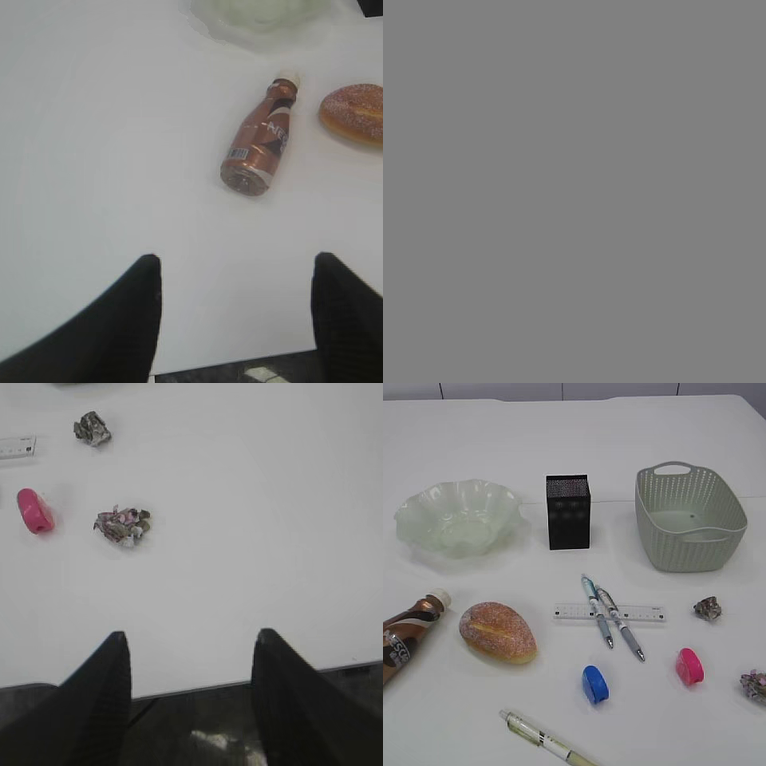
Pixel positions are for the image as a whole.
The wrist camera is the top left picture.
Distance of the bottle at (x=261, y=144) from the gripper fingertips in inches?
12.1 in

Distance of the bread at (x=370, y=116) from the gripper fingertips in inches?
14.6 in

